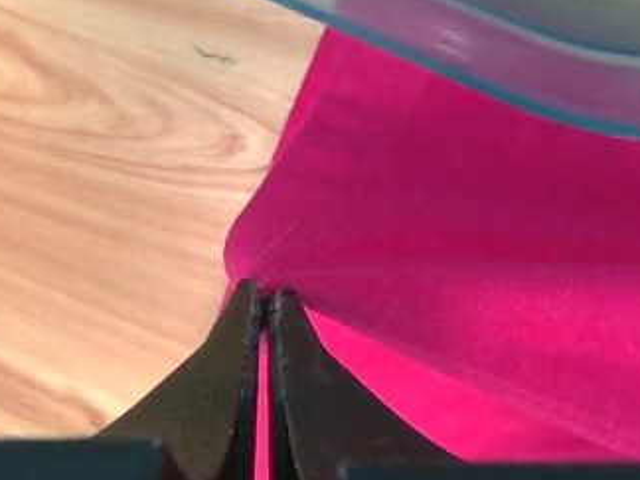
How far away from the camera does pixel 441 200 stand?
0.222m

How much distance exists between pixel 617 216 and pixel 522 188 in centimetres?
2.5

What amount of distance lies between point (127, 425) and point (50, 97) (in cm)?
18.7

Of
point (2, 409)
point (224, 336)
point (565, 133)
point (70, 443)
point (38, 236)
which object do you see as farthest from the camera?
point (2, 409)

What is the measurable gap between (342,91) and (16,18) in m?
0.111

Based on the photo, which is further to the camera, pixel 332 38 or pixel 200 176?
pixel 200 176

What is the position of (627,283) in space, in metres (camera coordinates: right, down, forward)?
(0.082, 0.011, 0.212)

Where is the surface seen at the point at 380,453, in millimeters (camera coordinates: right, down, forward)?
(6, 21, 79)

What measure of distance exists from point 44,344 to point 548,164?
7.10 inches

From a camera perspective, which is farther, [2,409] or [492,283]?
[2,409]

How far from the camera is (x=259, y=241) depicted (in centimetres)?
23.7

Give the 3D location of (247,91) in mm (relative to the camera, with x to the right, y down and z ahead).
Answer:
(-22, -44, 229)

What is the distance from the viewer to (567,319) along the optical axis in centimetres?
21.6

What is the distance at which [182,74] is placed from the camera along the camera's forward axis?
0.232 meters

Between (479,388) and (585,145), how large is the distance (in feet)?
0.247

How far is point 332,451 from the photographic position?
7.9 centimetres

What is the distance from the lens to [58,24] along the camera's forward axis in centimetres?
23.9

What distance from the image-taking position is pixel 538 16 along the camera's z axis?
204 mm

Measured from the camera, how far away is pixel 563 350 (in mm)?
218

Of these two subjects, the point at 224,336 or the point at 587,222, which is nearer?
the point at 224,336

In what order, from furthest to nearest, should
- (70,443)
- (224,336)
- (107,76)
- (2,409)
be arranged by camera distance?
(2,409) > (107,76) > (224,336) > (70,443)

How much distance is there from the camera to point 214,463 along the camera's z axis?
0.073m

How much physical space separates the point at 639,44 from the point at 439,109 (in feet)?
0.174
